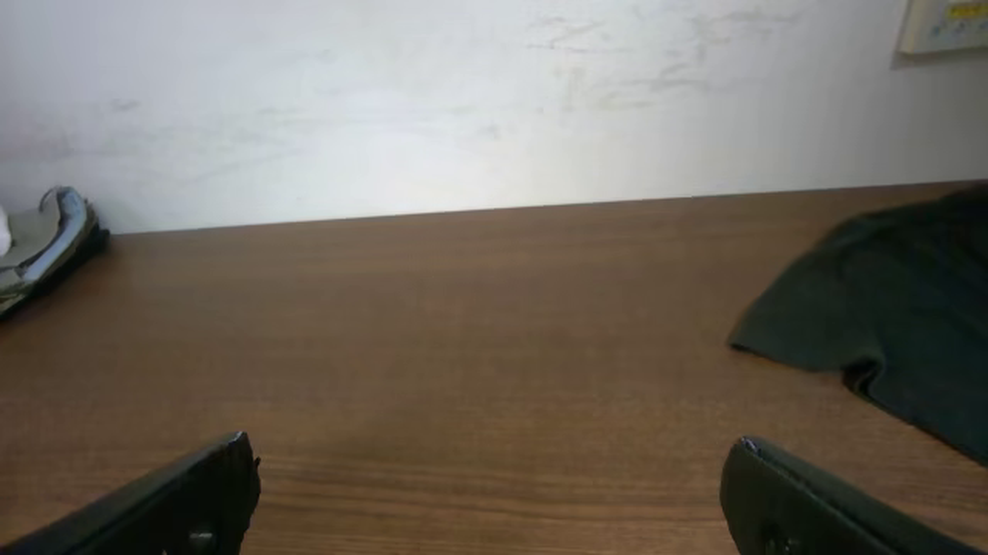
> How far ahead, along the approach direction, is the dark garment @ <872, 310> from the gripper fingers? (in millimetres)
About 259 millimetres, forward only.
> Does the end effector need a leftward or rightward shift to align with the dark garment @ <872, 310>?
Right, I think.
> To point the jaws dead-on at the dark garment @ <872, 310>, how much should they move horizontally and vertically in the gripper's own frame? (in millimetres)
It's 286 millimetres right and 107 millimetres down in the gripper's frame.
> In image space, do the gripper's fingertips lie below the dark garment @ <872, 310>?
Yes.
